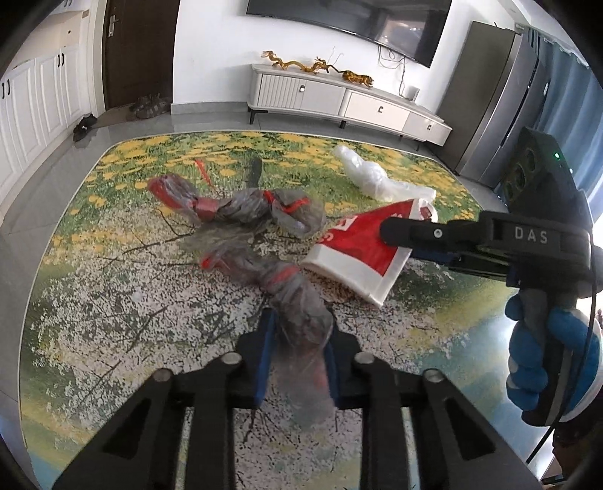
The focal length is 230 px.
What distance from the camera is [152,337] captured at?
0.107 m

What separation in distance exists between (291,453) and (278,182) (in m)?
0.217

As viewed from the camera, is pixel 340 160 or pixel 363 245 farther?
pixel 340 160

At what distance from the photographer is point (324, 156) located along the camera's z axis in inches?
10.73

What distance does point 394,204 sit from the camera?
0.559 feet

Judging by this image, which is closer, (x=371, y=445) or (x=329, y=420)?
(x=371, y=445)

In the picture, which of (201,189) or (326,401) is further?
(201,189)

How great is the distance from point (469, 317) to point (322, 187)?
0.621 feet

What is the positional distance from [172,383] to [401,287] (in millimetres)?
163

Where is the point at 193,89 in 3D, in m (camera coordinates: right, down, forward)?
(-0.778, -1.222, 1.265)

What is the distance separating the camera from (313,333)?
0.353 ft

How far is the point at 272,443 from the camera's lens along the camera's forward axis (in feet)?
0.286

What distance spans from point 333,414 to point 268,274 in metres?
0.088

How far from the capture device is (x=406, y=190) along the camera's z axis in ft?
0.663

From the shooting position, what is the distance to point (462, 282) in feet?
0.603

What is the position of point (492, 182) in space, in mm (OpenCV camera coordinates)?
(2181, -808, 1833)

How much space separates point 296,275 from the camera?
0.126 metres

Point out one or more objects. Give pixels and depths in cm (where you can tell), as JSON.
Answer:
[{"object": "grey fridge", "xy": [490, 102]}, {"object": "dark door", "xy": [136, 49]}, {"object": "white TV cabinet", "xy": [339, 98], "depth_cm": 131.9}, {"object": "flowered rug", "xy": [113, 264], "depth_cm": 12.7}]
